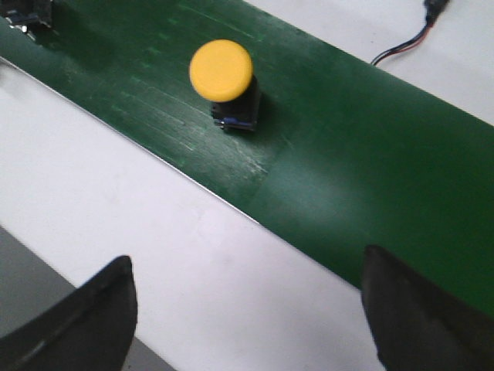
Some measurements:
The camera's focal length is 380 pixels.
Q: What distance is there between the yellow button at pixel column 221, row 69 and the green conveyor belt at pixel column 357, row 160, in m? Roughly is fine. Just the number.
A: 0.12
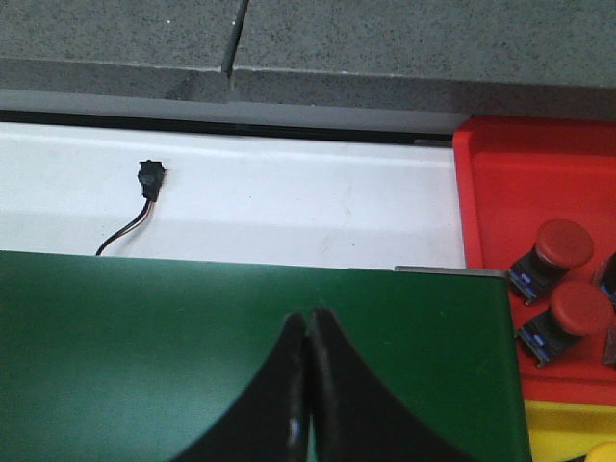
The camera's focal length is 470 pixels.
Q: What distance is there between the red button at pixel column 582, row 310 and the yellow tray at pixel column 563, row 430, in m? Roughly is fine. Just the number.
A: 0.09
